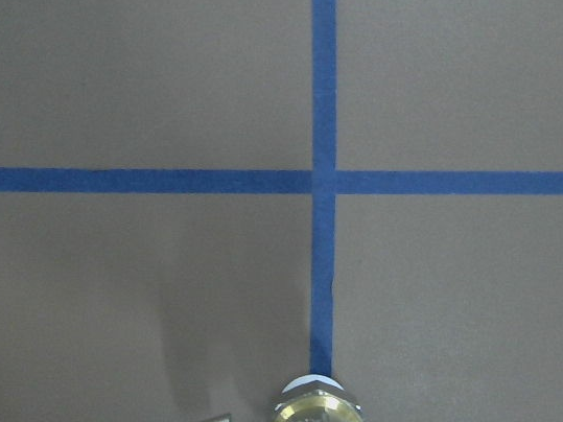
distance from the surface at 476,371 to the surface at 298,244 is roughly 100 millimetres
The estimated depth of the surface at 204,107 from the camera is 203 millimetres.
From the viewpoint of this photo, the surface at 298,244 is 210 millimetres away.
